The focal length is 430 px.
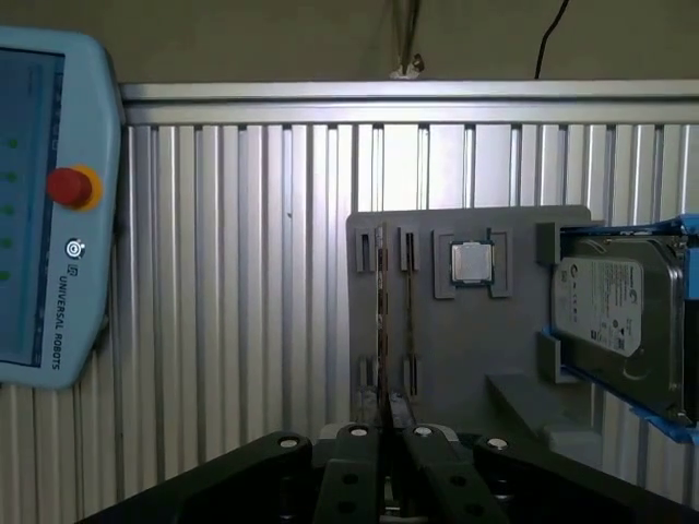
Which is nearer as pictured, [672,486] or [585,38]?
[672,486]

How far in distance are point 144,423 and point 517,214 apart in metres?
0.38

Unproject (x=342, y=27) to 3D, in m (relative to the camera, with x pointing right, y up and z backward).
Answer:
(-0.017, 0.519, -0.932)

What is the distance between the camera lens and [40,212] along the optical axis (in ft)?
1.16

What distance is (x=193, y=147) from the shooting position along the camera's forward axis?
37.7 centimetres

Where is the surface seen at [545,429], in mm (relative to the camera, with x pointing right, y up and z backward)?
(112, -93, -245)

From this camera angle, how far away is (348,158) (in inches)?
14.57

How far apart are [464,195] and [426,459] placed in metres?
0.30

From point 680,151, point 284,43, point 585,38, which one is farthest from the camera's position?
point 284,43

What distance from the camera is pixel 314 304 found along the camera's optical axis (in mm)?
380

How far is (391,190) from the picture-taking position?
0.37 metres

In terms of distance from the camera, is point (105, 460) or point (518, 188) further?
point (105, 460)

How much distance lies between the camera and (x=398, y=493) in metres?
0.11

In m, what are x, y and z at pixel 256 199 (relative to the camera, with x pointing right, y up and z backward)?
(-0.082, 0.059, -0.376)

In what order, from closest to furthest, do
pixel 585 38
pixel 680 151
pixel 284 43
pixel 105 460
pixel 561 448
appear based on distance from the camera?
pixel 561 448 < pixel 680 151 < pixel 105 460 < pixel 585 38 < pixel 284 43

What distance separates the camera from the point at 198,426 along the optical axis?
394mm

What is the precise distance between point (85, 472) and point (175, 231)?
0.24 m

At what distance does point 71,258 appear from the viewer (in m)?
0.35

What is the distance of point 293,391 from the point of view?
386mm

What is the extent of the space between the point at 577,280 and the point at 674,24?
0.80 meters

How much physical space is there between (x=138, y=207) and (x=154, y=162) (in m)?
0.04

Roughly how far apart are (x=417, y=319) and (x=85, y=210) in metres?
0.29
